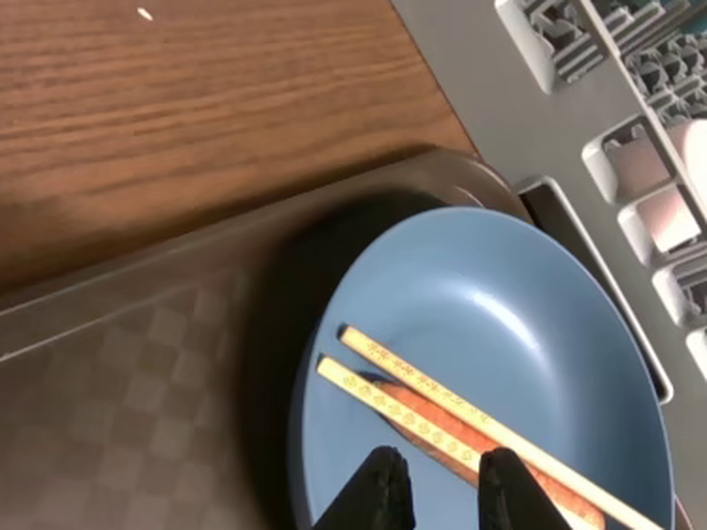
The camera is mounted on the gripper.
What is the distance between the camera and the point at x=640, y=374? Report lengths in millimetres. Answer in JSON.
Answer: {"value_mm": 297}
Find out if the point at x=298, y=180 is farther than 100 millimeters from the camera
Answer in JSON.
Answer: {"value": true}
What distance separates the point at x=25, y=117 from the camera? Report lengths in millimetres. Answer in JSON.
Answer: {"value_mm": 238}
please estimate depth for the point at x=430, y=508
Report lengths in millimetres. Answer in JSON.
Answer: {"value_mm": 260}
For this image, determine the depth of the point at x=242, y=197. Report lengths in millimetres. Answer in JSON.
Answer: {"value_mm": 274}
